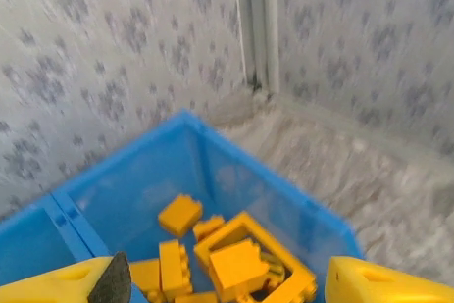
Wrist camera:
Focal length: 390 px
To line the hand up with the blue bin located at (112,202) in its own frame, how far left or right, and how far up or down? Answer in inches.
left 4.2 / down 5.9
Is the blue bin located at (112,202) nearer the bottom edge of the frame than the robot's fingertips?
no
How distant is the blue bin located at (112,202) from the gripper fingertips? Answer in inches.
11.9
